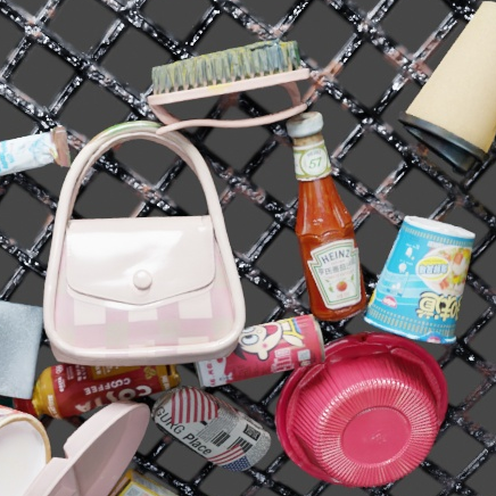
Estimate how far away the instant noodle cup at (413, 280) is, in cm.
105.2
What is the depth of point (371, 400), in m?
1.107
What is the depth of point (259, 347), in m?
1.072
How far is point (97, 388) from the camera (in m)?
1.075
